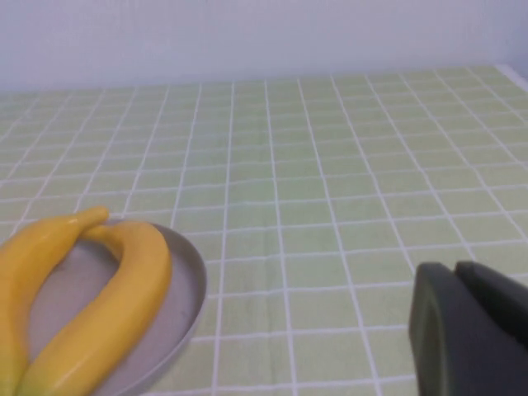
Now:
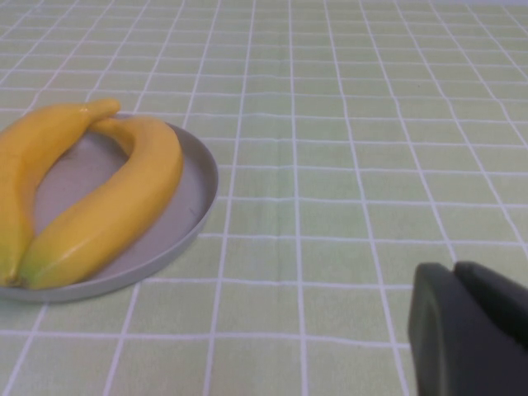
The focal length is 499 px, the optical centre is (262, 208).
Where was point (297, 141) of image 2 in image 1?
[282, 228]
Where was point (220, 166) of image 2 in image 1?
[209, 262]
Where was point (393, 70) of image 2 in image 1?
[370, 145]
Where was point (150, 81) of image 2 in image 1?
[138, 179]
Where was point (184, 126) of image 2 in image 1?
[172, 223]
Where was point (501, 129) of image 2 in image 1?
[478, 196]
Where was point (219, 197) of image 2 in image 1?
[209, 296]
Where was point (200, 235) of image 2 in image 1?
[192, 339]
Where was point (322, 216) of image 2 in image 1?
[311, 306]
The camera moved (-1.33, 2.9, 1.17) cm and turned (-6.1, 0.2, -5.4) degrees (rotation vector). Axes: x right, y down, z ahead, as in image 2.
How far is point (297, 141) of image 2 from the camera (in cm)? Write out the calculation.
In image 1: (282, 228)
Lens distortion: small
Corrected for the turn = (282, 228) rotated by (6.1, -0.2, 5.4) degrees = (281, 177)
Parallax in y = 177 − 141 = 36 px
Pixels from centre = 177 − 208 = -31 px
Depth = (focal length × move down − pixels from centre × move ahead) ÷ parallax = (499 × 2.9 − (-31) × 1.17) ÷ 36 = (1447.1 − (-36.27)) ÷ 36 = 1483.37 ÷ 36 = 41.2 cm
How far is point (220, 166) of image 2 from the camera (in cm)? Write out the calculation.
In image 1: (209, 262)
Lens distortion: small
Corrected for the turn = (209, 262) rotated by (6.1, -0.2, 5.4) degrees = (205, 203)
Parallax in y = 203 − 166 = 37 px
Pixels from centre = 203 − 208 = -5 px
Depth = (focal length × move down − pixels from centre × move ahead) ÷ parallax = (499 × 2.9 − (-5) × 1.17) ÷ 37 = (1447.1 − (-5.85)) ÷ 37 = 1452.95 ÷ 37 = 39.3 cm
